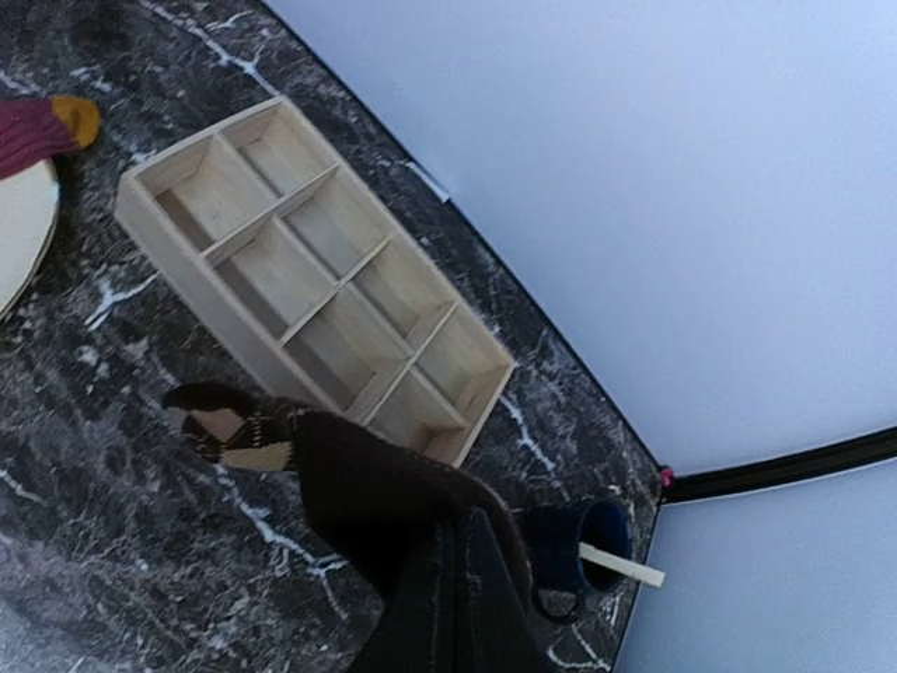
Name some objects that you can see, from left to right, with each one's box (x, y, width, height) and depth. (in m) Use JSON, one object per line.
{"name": "wooden compartment box", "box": [116, 97, 398, 368], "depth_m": 0.322}
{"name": "dark blue mug", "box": [517, 499, 115, 125], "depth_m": 0.380}

